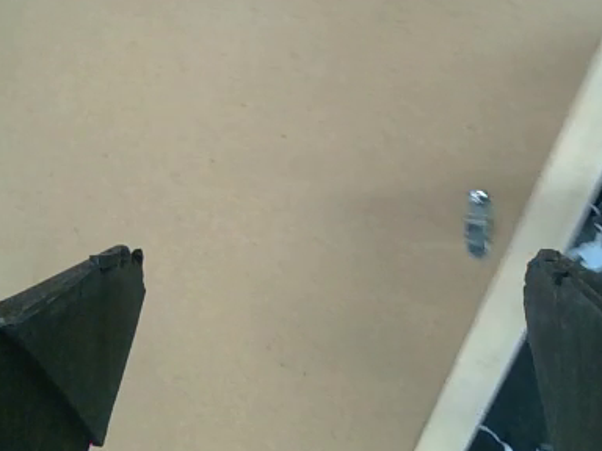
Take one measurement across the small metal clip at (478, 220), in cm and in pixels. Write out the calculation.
Actual size ≈ 2.2 cm
Opposite edges: (478, 190), (478, 257)
Size in pixels = 257 − 190 = 67 px
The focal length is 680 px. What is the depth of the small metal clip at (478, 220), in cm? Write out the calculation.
Distance = focal length × actual size / size in pixels = 680 × 2.2 / 67 = 22.3 cm
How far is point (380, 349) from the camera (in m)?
0.24
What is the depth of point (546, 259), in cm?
13.4
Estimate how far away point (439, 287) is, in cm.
22.8
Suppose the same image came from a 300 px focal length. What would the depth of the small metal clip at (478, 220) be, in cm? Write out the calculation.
Distance = focal length × actual size / size in pixels = 300 × 2.2 / 67 = 9.9 cm
